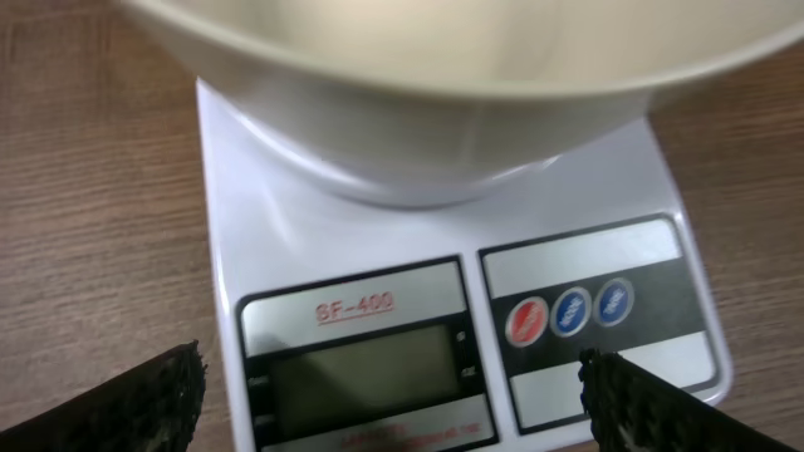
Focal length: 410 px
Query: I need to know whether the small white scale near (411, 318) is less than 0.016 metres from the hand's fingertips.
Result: no
